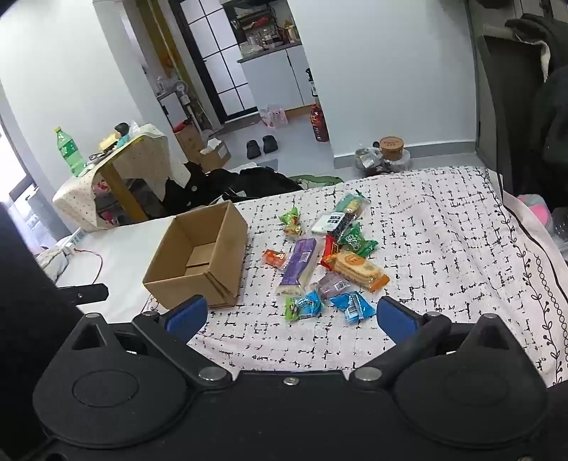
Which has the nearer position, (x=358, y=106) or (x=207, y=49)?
(x=358, y=106)

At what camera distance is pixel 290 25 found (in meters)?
1.99

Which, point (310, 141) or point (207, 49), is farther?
point (207, 49)

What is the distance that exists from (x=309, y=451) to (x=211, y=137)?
3338 mm

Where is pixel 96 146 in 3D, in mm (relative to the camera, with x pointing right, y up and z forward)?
(-1459, 651, 1514)

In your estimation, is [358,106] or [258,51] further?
[258,51]

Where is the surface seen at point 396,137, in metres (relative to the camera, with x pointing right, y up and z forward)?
(0.618, 0.566, 1.401)

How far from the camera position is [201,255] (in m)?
0.59

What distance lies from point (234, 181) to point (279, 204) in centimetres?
78.3

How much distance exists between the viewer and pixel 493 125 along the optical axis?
0.99m

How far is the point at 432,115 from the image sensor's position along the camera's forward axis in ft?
4.08

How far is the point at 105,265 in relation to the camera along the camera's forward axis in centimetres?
72.9

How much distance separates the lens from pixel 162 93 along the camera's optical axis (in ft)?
8.20

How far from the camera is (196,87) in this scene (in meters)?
2.87

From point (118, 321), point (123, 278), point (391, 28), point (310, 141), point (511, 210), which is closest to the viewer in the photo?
point (511, 210)

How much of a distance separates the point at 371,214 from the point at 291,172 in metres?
1.28

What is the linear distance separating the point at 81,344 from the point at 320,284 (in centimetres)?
37.1

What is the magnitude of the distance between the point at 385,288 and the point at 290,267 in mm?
164

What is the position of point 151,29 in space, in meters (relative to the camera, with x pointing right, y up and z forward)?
(-1.733, 2.543, 2.207)

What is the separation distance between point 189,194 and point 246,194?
560 millimetres

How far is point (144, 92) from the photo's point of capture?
4.850 feet

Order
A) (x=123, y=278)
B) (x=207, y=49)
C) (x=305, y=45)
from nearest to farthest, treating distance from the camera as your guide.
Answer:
(x=123, y=278), (x=305, y=45), (x=207, y=49)

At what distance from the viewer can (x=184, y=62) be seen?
2.65m
